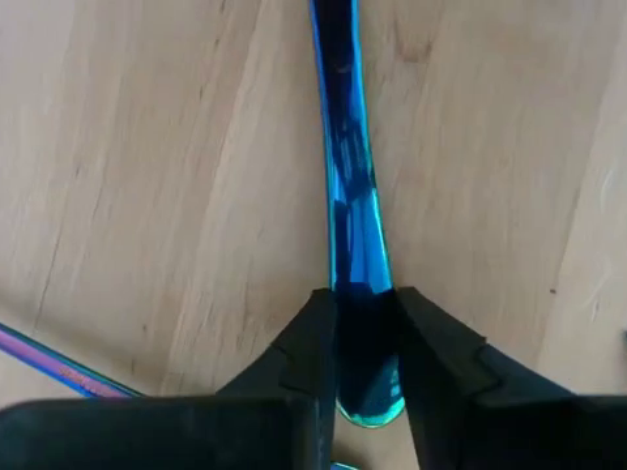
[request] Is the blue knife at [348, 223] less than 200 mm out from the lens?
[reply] yes
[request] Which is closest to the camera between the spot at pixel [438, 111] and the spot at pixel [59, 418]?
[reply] the spot at pixel [59, 418]
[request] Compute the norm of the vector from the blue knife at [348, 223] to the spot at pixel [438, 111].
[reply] about 31 mm
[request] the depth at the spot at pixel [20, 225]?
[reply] about 94 mm
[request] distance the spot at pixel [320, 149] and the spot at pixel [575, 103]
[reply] about 56 mm
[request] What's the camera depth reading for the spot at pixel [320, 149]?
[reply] about 92 mm
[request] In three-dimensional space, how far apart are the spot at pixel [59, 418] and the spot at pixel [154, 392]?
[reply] about 66 mm
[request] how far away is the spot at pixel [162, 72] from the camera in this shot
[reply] about 91 mm
